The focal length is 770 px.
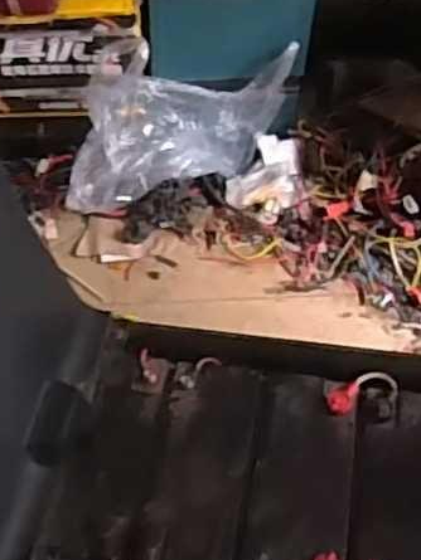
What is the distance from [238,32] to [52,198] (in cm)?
37.0

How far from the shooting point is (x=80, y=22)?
1024mm

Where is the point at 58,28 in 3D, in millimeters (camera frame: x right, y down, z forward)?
(-207, -343, 1033)

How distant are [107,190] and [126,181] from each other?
1.32 inches

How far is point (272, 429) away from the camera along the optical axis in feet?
1.981

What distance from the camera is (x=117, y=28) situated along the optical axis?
1.038m

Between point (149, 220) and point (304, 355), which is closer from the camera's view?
point (304, 355)

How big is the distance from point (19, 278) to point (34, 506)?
0.539ft

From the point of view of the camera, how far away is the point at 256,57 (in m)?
1.088

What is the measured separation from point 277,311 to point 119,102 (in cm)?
36.3

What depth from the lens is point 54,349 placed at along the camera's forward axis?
60.8 cm

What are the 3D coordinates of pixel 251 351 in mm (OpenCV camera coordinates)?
(34, 59, 649)

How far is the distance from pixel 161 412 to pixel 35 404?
0.101 metres

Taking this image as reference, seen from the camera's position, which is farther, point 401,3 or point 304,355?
point 401,3

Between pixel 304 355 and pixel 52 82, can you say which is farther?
pixel 52 82

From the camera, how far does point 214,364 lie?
25.36 inches

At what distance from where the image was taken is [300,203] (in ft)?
3.847

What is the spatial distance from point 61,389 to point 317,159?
71.0cm

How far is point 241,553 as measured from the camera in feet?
1.804

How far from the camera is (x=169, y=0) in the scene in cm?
102.0

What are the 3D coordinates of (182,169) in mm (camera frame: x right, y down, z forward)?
(-41, -160, 1107)
